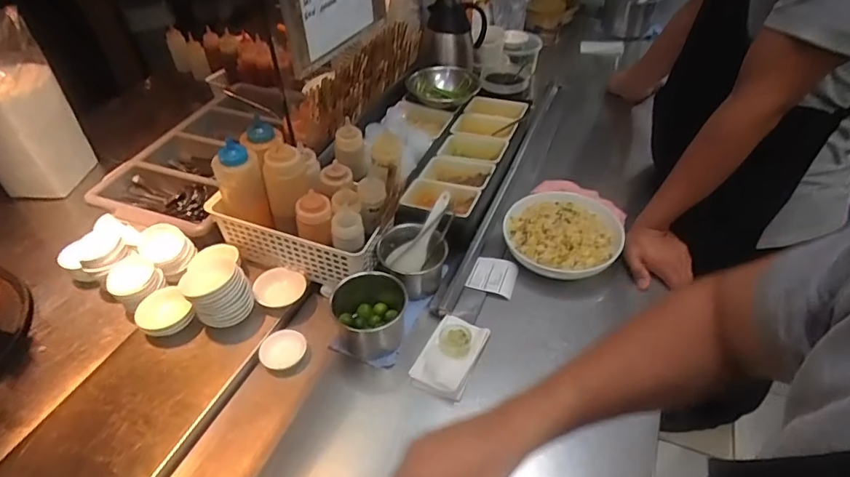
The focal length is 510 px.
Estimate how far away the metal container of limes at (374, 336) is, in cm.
81.5
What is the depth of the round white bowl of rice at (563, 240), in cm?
94.4
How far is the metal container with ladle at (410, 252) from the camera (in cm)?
90.6
